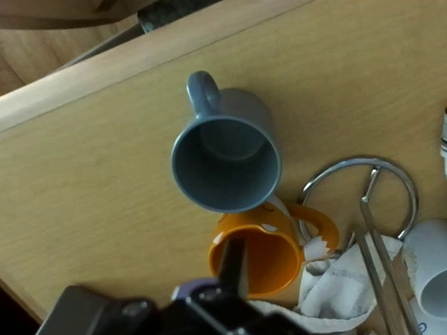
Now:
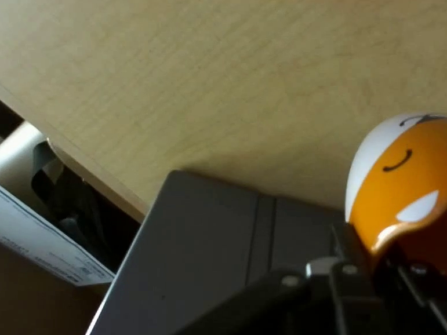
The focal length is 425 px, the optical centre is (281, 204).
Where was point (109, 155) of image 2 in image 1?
[17, 266]
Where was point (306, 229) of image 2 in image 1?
out of view
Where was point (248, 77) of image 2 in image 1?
[141, 234]
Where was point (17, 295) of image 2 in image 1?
out of view
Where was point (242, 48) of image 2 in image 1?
[141, 217]
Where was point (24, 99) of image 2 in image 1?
out of view
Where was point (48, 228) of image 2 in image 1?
out of view
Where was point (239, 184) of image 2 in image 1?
[120, 300]
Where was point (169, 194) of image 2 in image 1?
[62, 307]
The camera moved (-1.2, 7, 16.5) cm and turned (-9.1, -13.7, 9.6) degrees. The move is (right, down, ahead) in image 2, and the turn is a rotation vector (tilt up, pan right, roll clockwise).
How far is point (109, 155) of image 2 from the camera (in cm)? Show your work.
In image 1: (17, 266)
Lens distortion: small
Corrected for the turn = (17, 266) rotated by (9.1, 13.7, -9.6) degrees = (151, 225)
Shift in y = 225 − 155 = 70 px
Pixels from centre = 225 − 204 = 21 px
Depth = (focal length × move down − pixels from centre × move ahead) ÷ shift = (425 × 7 − 21 × 16.5) ÷ 70 = (2975 − 346.5) ÷ 70 = 2628.5 ÷ 70 = 37.5 cm
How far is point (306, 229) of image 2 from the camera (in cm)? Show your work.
In image 1: out of view, so can't triangulate
Depth ≈ 38.7 cm
